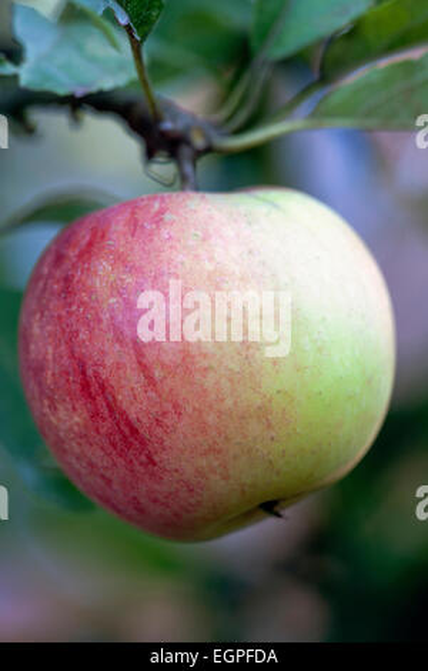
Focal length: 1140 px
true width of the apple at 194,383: 75 millimetres
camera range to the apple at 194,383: 222 millimetres
